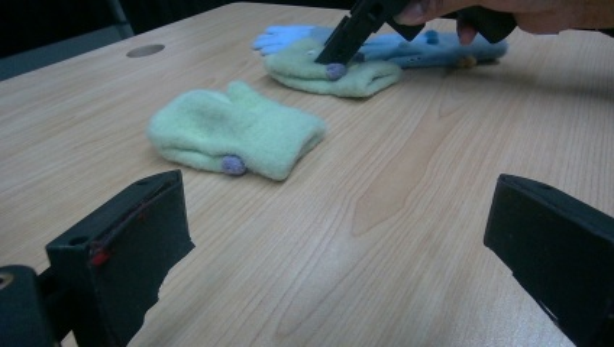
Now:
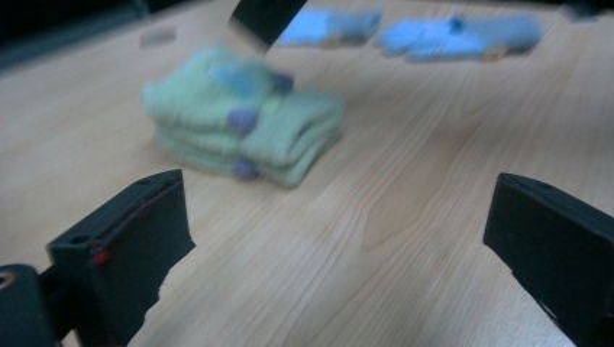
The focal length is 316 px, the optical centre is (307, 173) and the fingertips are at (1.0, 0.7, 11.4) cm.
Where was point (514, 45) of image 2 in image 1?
[485, 54]
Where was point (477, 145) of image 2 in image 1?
[453, 142]
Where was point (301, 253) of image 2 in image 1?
[294, 241]
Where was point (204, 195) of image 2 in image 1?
[198, 191]
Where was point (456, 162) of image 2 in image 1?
[436, 157]
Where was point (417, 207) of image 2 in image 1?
[401, 197]
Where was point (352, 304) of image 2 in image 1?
[344, 284]
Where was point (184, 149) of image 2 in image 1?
[176, 148]
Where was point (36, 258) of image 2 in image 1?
[35, 259]
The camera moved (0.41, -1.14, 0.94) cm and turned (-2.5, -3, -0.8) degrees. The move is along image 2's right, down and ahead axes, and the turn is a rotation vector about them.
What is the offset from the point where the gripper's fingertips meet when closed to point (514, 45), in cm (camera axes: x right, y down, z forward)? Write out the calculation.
Same point in image 1: (485, 54)
Lens distortion: small
Without the rotation = (485, 54) rotated by (2.5, 3, 0.8) degrees = (513, 37)
Parallax in y = 37 - 45 = -8 px, too small to triangulate
Depth ≈ 27.0 cm
Right of the camera ≈ 18.0 cm
Down from the camera ≈ -11.1 cm
From the fingertips = (right, down, depth) - fingertips = (18.0, -11.1, 27.0) - (1.0, 0.7, 11.4) = (17.0, -11.8, 15.6) cm
Is that point where the fingertips would close? no
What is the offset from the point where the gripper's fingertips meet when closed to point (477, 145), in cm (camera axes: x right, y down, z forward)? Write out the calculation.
Same point in image 1: (453, 142)
Lens distortion: small
Without the rotation = (453, 142) rotated by (2.5, 3, 0.8) degrees = (475, 129)
Parallax in y = 129 - 145 = -16 px
Pixels from centre = 129 - 173 = -44 px
Depth = (focal length · move down - pixels from centre · move ahead) / parallax = (316 · (-1.14) - (-44) · 0.94) / (-16) = (-360.24 - (-41.36)) / (-16) = -318.88 / (-16) = 19.9 cm
Right of the camera = (x - centre x) · depth / focal length = (477 - 307) · 19.9 / 316 = 10.7 cm
Down from the camera = (y - centre y) · depth / focal length = (145 - 173) · 19.9 / 316 = -1.8 cm
From the fingertips = (right, down, depth) - fingertips = (10.7, -1.8, 19.9) - (1.0, 0.7, 11.4) = (9.7, -2.5, 8.5) cm
Is that point where the fingertips would close? no
